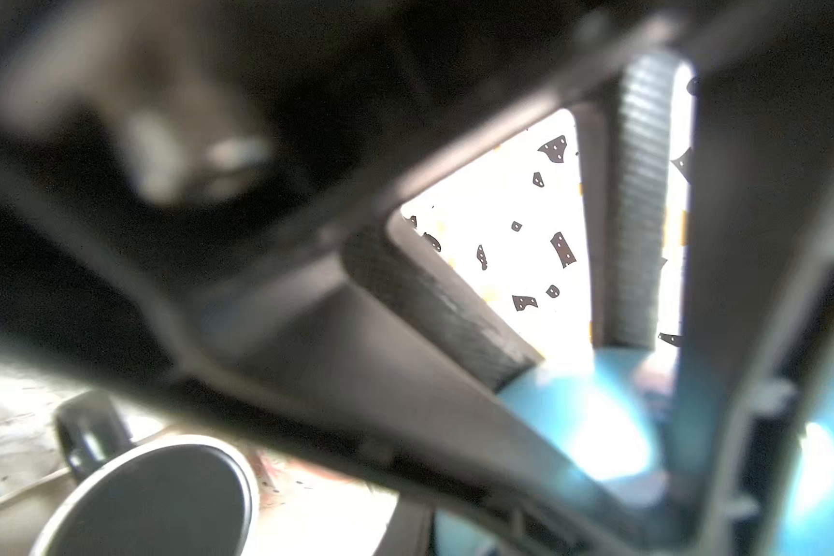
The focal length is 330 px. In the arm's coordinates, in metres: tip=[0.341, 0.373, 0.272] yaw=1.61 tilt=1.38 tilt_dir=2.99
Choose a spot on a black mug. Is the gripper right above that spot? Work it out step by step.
Black mug: pixel (165, 496)
Spot straight below the gripper: (250, 540)
Gap right in the picture ≈ -0.045 m
Gap up in the picture ≈ 0.011 m
Picture right, in the arm's axes = (cos(yaw), sin(yaw)) = (cos(1.61), sin(1.61)) = (-0.039, 0.999)
Picture up, in the arm's axes = (-sin(yaw), cos(yaw)) = (-0.999, -0.039)
Move = gap right × picture right + gap up × picture up = -0.045 × (-0.039, 0.999) + 0.011 × (-0.999, -0.039) = (-0.009, -0.045) m
Target = tip + move = (0.341, 0.373) + (-0.009, -0.045) = (0.332, 0.328) m
Distance to move = √((-0.009)² + (-0.045)²) = 0.046 m
Lined up (within 0.02 m)? 0.046 ≥ 0.02, so no
